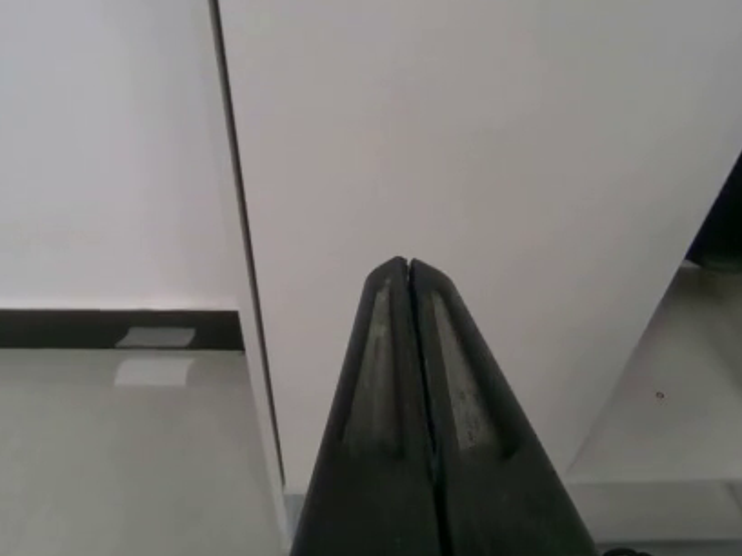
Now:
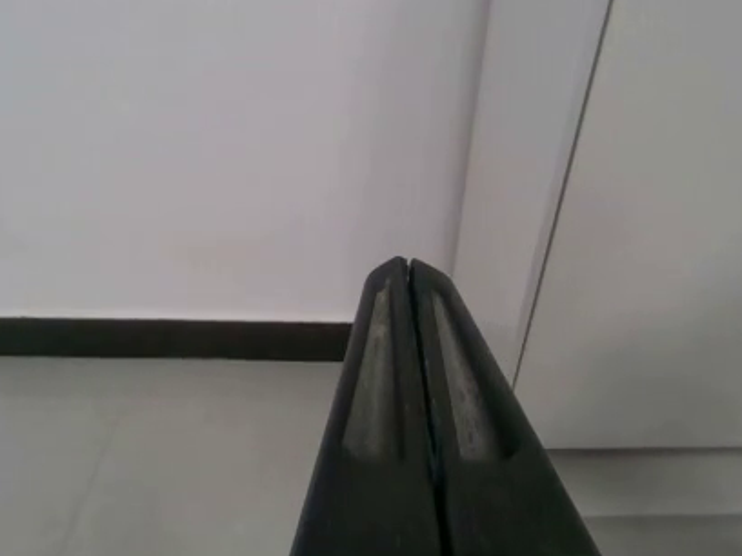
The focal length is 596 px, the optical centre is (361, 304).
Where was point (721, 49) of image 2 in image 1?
[451, 47]
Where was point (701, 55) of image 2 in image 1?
[423, 55]
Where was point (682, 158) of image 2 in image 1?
[433, 186]
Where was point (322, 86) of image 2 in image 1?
[95, 55]
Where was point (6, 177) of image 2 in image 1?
out of view
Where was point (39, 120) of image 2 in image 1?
out of view
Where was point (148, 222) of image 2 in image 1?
out of view
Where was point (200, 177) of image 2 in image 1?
out of view
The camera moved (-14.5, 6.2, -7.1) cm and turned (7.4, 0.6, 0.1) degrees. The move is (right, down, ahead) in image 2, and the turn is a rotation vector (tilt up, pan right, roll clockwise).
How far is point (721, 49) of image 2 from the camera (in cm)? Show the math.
In image 1: (451, 47)
Lens distortion: small
Without the rotation = (451, 47) rotated by (-7.4, -0.6, -0.1) degrees = (440, 134)
Shift in x = 440 − 721 = -281 px
Pixels from centre = 440 − 361 = 79 px
Depth = (focal length × move right − pixels from centre × move ahead) / shift = (596 × (-14.5) − 79 × (-7.1)) / (-281) = (-8642 − (-560.9)) / (-281) = -8081.1 / (-281) = 28.8 cm
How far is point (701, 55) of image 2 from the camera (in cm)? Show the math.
In image 1: (423, 55)
Lens distortion: small
Without the rotation = (423, 55) rotated by (-7.4, -0.6, -0.1) degrees = (414, 141)
Shift in x = 414 − 701 = -287 px
Pixels from centre = 414 − 361 = 53 px
Depth = (focal length × move right − pixels from centre × move ahead) / shift = (596 × (-14.5) − 53 × (-7.1)) / (-287) = (-8642 − (-376.3)) / (-287) = -8265.7 / (-287) = 28.8 cm
